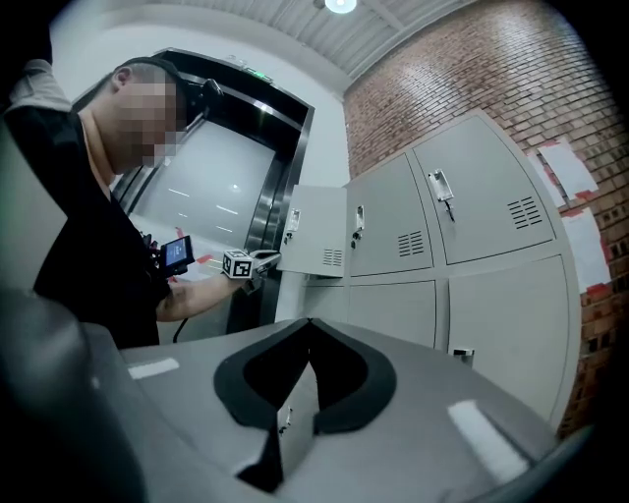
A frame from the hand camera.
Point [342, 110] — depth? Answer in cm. Around 193.2 cm
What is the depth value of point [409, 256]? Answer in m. Around 0.344 m
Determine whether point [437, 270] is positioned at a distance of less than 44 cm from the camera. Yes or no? Yes
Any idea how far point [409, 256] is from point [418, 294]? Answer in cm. Around 9.7 cm
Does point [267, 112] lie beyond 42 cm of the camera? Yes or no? Yes
